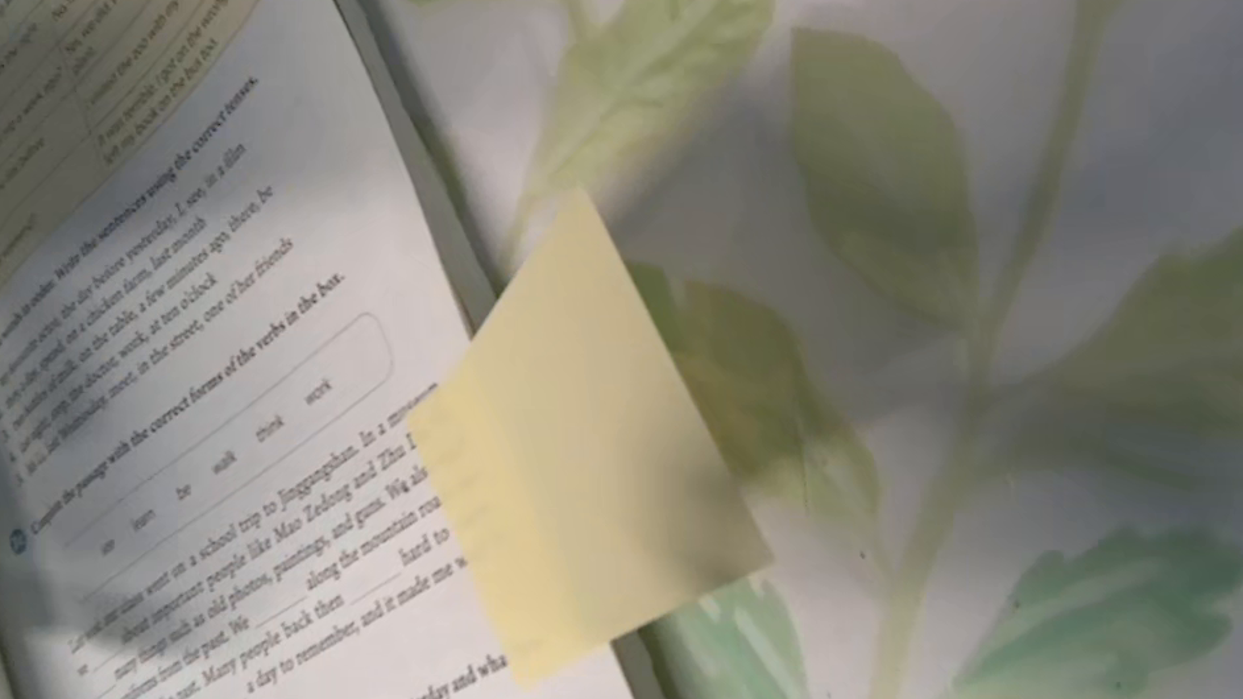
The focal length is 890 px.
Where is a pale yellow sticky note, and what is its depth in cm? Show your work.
Pixel: (599, 516)
Opposite edges: (490, 314), (645, 621)
Size in the image = √((645 − 490)² + (621 − 314)²) = 344 px
True size ≈ 5.5 cm
Depth = focal length × true size / size in the image = 890 × 5.5 / 344 = 14.2 cm
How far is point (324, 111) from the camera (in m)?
0.18
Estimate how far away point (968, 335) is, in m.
0.14
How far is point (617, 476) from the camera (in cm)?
14.3
